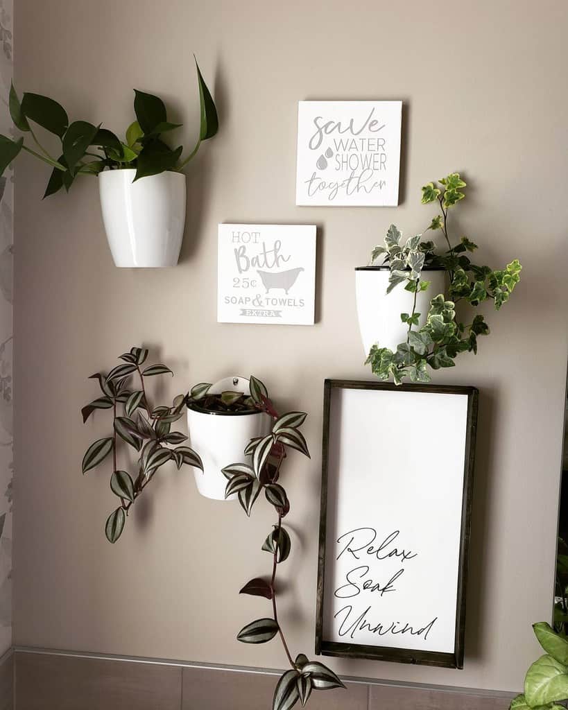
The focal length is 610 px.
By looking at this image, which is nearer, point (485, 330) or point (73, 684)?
point (485, 330)

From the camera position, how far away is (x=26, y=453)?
4.36ft

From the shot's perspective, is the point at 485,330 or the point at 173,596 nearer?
the point at 485,330

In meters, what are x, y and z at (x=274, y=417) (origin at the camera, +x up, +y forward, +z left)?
(-0.12, 1.17, 0.02)

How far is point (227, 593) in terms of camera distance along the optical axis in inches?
51.3

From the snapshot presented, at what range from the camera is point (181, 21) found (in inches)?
47.9

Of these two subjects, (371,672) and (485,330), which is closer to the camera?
(485,330)

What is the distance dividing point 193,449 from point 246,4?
0.88 meters

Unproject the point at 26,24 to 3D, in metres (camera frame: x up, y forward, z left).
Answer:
(0.67, 1.25, 0.52)

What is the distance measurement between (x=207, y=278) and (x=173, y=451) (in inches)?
14.0

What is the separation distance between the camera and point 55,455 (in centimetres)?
133

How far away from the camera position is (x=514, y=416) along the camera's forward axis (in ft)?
3.97

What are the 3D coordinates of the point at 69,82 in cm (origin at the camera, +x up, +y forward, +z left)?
(55, 124, 43)

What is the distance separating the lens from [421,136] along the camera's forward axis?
3.88 ft

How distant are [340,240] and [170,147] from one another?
0.39 metres

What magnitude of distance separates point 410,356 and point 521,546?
510 millimetres

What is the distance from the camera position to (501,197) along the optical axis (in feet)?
3.87

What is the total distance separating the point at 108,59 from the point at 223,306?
546 millimetres

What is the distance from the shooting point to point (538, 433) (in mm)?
1206

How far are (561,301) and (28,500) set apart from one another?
3.87 feet

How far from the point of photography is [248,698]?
1295 mm
